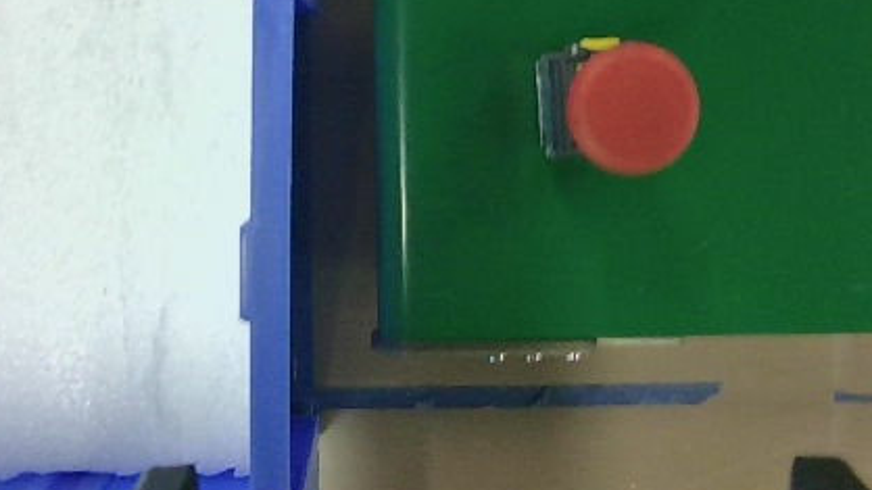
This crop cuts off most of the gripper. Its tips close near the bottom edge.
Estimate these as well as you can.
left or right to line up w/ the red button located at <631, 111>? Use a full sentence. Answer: With the gripper as reference, the red button located at <631, 111> sits to the right.
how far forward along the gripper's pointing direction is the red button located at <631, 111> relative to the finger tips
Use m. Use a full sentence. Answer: Along the gripper's pointing direction, the red button located at <631, 111> lies ahead of the fingertips by 0.155 meters.
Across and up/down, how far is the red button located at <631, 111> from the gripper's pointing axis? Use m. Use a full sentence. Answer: The sideways and vertical offset from the gripper's axis to the red button located at <631, 111> is 0.056 meters to the right and 0.050 meters up.
